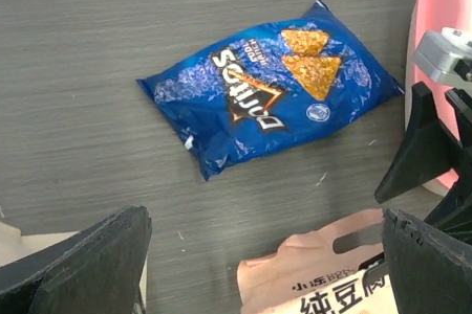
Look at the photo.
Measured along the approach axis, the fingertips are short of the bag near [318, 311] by 4 centimeters.
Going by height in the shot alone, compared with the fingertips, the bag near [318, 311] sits lower.
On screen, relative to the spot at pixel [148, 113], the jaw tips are lower.
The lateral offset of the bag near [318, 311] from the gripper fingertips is 4 centimeters to the right.
